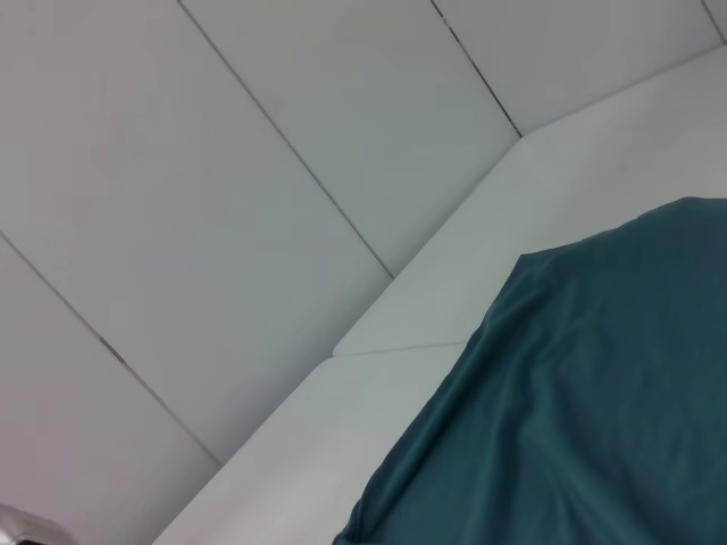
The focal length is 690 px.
So how far away from us is the shirt near 567,410 in this picture? Answer: 0.517 m
The spot at 628,446 further away than the spot at 470,52? Answer yes or no. Answer: no
Kindly provide the distance between the spot at 628,446 and the shirt near 567,410. Answer: 0.074 m
